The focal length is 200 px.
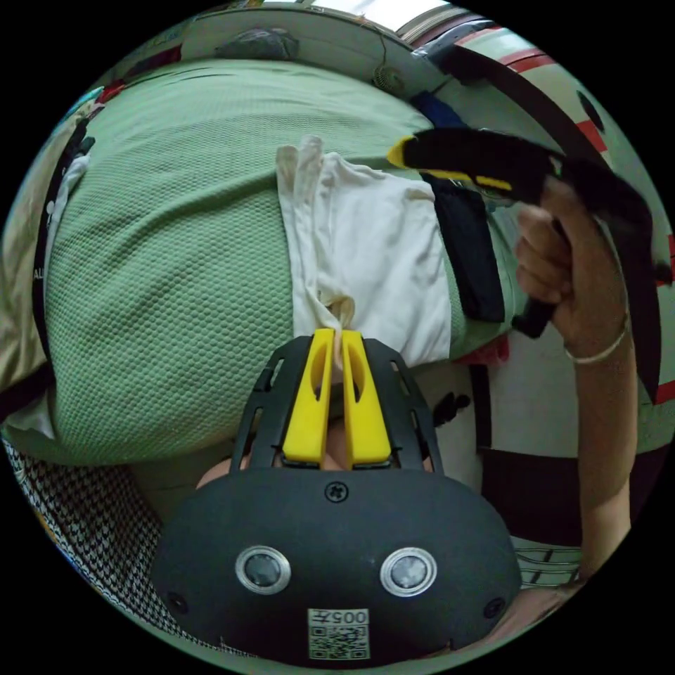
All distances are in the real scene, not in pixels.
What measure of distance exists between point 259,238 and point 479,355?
1202 millimetres

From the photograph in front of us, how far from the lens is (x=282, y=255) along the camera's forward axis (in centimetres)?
22.2

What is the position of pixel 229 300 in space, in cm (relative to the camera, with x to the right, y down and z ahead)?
(-12.2, -4.6, 19.0)

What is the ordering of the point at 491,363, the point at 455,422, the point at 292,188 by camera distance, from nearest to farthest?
the point at 292,188
the point at 491,363
the point at 455,422

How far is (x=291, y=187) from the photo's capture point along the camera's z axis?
222mm

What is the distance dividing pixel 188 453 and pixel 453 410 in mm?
1452

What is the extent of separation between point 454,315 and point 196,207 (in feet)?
1.552

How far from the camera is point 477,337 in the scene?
465mm

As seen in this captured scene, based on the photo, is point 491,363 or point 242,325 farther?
point 491,363

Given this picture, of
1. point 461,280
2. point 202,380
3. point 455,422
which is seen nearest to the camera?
point 202,380

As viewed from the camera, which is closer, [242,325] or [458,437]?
[242,325]

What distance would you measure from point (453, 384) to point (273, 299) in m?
1.409

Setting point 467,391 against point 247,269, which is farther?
point 467,391

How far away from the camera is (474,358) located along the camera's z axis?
3.428 ft

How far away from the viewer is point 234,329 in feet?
0.633

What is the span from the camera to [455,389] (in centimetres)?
126.7

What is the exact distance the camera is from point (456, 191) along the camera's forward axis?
0.432m

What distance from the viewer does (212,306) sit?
18.3 centimetres

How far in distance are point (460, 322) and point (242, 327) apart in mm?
413

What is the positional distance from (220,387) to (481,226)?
79.0 cm

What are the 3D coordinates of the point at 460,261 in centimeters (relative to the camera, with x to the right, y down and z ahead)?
(27.1, -18.8, 38.2)

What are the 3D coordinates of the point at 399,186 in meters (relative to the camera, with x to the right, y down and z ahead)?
(0.106, -0.290, 0.288)

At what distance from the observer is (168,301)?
161 millimetres
